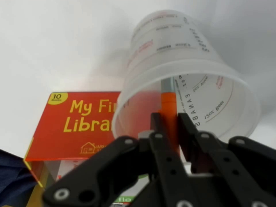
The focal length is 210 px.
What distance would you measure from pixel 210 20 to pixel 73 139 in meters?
0.178

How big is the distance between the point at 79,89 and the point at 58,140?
74mm

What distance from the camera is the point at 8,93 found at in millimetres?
260

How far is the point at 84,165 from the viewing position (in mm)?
99

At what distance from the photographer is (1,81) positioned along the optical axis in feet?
0.807

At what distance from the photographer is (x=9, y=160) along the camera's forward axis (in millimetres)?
505

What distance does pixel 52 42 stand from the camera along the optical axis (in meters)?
0.214

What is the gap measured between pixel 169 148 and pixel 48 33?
170 mm

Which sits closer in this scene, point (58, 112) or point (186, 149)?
point (186, 149)

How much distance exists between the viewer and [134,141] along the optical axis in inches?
4.73

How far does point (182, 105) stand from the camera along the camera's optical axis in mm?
207

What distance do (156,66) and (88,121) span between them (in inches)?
4.99

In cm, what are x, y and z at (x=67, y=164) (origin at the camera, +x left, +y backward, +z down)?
(7.6, -22.5, 6.5)

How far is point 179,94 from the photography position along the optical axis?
21.7 centimetres

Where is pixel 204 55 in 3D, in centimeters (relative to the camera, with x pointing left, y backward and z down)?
(-4.0, -12.8, -2.9)

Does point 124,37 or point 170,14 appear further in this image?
point 124,37

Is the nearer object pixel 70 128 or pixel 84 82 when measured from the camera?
pixel 70 128
